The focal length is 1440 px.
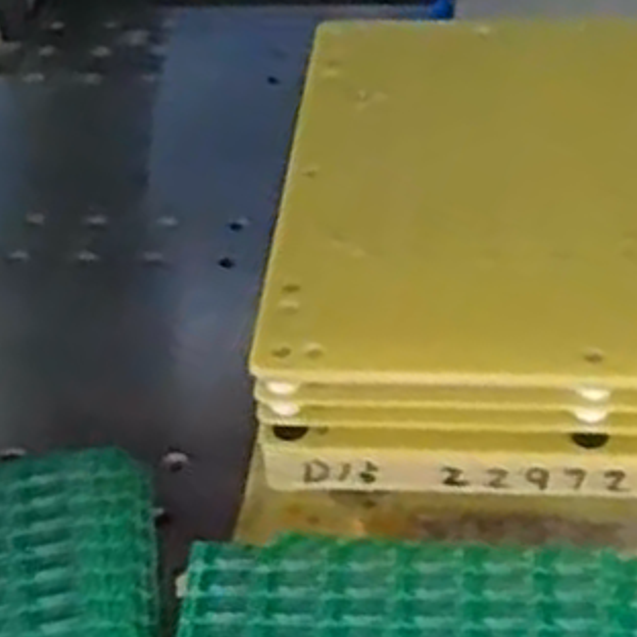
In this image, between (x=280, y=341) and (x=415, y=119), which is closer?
(x=280, y=341)

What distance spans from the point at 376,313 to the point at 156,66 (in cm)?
32.1

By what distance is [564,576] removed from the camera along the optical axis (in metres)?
0.412

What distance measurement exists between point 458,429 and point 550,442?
2.7 centimetres

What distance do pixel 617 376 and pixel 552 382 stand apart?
0.019 m

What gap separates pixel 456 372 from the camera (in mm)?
422

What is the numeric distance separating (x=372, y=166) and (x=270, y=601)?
15.7 cm

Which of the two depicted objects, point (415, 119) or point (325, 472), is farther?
point (415, 119)

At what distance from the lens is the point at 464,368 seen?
0.423 m

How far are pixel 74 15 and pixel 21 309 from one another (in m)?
0.160

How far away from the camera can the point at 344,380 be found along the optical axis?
0.425 meters

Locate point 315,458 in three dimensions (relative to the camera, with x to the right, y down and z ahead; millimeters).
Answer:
(-1, 43, 439)

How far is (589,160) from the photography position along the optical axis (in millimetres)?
480

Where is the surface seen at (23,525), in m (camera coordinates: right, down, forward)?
(-0.089, 0.063, 0.433)

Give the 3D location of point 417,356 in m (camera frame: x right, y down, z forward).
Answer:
(0.029, 0.011, 0.427)

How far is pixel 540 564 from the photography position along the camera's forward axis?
416 mm

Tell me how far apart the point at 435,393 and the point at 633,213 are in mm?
90

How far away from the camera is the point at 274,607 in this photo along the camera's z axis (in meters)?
0.408

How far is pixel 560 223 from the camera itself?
45.5cm

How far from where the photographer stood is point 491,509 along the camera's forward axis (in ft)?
1.560
